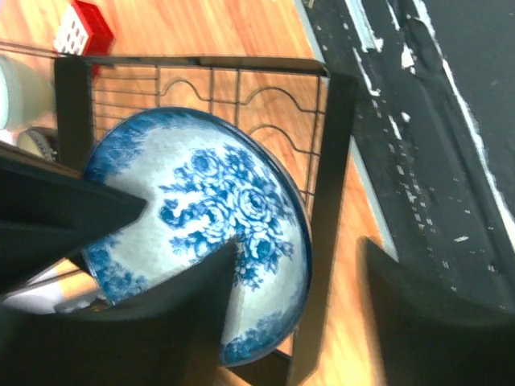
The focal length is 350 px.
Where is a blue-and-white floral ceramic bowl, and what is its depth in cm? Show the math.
Position in the image: (174, 157)
Edge pixels: (87, 167), (308, 288)
Size in the image = sqrt((308 - 87)**2 + (288 - 167)**2) = 252 px
Actual size ~ 11.7 cm
Depth = focal length * actual size / size in the image = 350 * 11.7 / 252 = 16.2 cm
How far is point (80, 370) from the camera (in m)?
0.048
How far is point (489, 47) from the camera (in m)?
0.237
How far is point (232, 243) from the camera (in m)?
0.131
